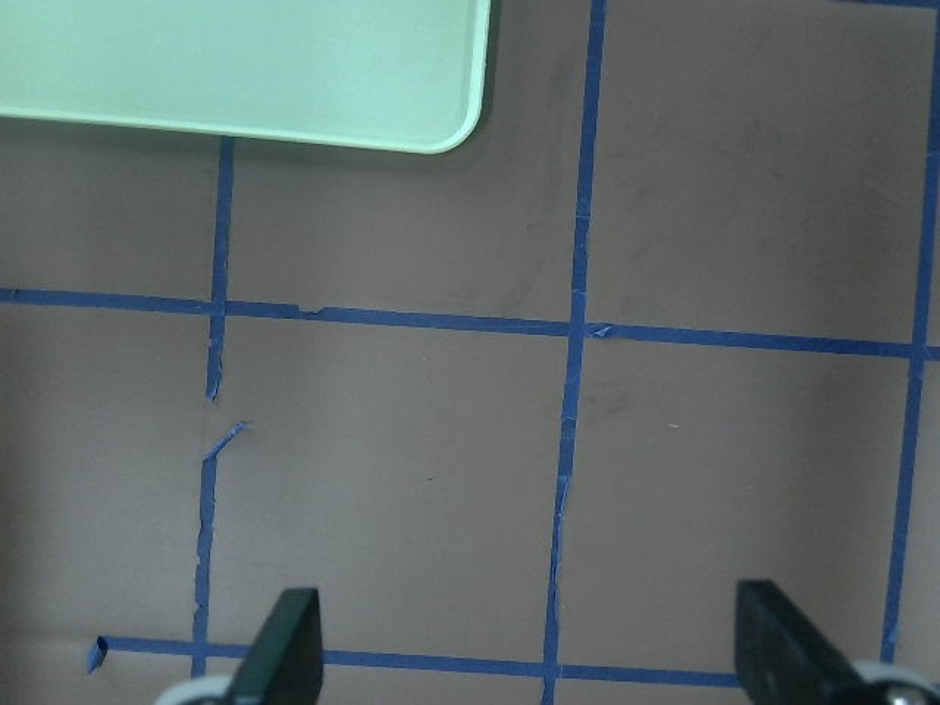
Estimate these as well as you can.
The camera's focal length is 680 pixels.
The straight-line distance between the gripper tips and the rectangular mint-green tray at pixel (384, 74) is 38.9 centimeters.
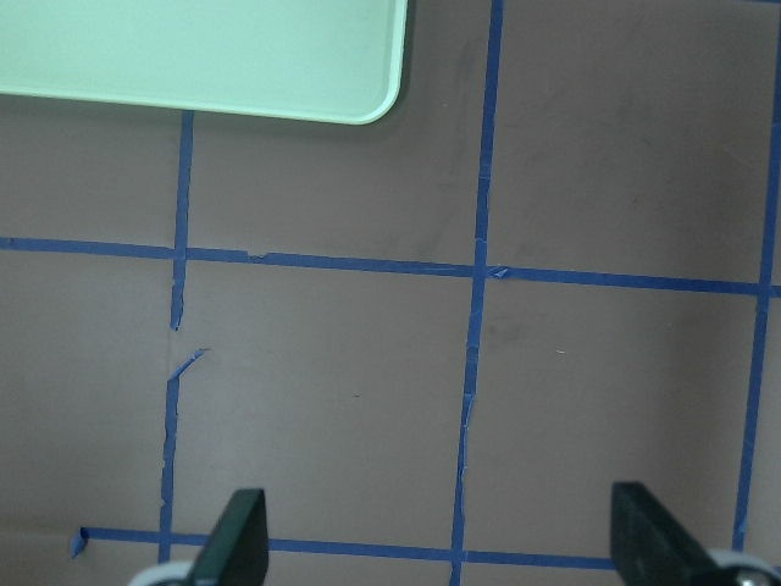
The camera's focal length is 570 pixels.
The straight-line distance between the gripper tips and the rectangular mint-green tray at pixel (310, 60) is 38.8 centimeters.
